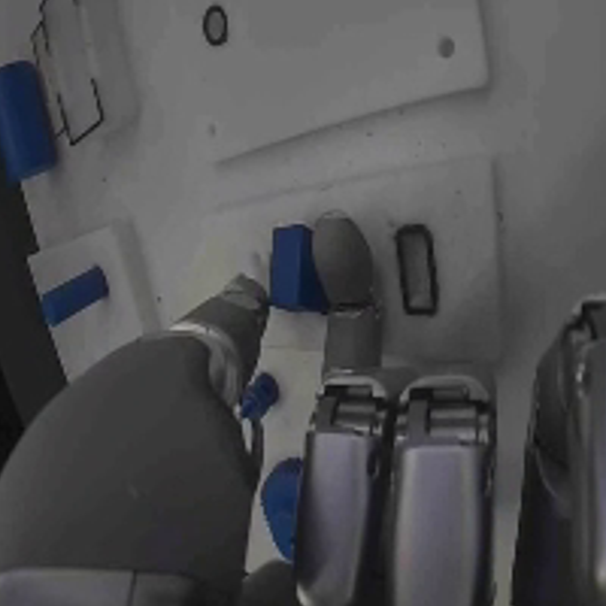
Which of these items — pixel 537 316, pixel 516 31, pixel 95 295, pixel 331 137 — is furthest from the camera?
pixel 95 295

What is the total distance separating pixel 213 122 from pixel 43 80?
146 mm

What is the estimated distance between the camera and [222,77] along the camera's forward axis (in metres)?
0.14

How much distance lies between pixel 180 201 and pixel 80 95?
2.70 inches

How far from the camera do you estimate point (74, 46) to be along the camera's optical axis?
0.17 meters

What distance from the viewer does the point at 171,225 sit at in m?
0.20

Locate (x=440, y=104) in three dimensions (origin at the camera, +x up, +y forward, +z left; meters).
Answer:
(0.048, 0.115, -0.041)

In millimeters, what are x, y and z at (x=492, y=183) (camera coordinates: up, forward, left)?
(27, 108, -53)

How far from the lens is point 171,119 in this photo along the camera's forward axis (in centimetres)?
17.4

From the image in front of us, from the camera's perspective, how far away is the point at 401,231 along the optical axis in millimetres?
125

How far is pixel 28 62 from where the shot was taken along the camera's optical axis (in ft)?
0.70

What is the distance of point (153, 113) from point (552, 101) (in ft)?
0.54

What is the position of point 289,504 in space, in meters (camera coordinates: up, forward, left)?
(-0.079, 0.191, 0.006)

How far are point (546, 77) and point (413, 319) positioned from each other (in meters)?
0.07

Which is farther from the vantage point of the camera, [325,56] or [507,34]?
[325,56]

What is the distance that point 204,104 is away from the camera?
0.496ft

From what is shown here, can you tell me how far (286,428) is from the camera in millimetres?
198

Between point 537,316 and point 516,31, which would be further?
point 537,316

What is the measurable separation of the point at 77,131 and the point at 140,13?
5.8cm

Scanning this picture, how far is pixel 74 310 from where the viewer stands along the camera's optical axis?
20.6 cm

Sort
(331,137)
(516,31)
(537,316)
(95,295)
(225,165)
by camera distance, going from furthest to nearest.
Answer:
(95,295), (225,165), (331,137), (537,316), (516,31)

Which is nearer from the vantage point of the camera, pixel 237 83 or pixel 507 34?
pixel 507 34
